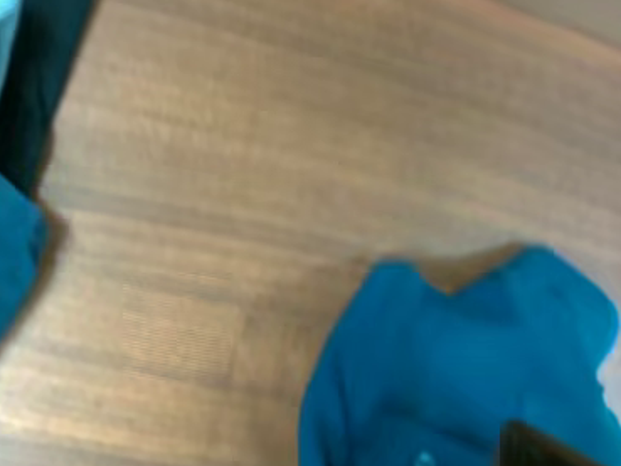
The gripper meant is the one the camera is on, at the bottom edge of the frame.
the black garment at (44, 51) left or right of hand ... left
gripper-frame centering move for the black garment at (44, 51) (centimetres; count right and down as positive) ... (-11.3, -3.7)
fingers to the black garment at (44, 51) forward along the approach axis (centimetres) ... 27.9
